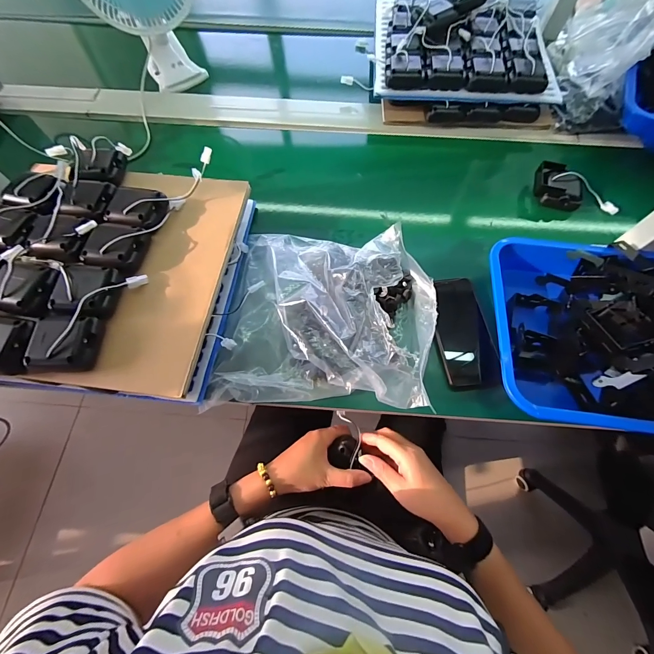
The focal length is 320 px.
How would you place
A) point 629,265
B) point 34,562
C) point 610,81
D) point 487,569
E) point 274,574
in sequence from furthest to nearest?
point 34,562 → point 610,81 → point 629,265 → point 487,569 → point 274,574

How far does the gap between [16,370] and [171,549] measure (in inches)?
10.50

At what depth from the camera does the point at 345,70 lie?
2143mm

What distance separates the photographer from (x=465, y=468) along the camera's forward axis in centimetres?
109.1

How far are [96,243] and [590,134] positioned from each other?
0.890 m

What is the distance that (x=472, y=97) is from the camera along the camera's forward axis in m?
0.606

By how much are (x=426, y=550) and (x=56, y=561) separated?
128.1cm

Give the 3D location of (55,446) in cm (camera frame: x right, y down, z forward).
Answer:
(-95.1, 42.0, 112.9)

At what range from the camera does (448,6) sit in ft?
2.003

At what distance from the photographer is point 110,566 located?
1.103 ft

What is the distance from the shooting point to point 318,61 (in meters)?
2.173

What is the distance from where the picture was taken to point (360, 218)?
562mm

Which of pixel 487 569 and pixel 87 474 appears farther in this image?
pixel 87 474

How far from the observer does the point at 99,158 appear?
0.482 m

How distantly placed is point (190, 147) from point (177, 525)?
0.627m

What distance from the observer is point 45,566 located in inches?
40.18

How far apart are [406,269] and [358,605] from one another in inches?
15.83

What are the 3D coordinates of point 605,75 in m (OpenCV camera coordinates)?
(0.490, -0.442, 0.566)

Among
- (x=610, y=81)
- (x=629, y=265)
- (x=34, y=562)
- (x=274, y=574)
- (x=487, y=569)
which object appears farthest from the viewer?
(x=34, y=562)

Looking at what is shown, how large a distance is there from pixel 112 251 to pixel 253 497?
353 millimetres

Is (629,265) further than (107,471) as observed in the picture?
No

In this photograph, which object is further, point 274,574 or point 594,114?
point 594,114

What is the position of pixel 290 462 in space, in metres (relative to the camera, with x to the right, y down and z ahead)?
(-0.046, 0.170, 0.404)
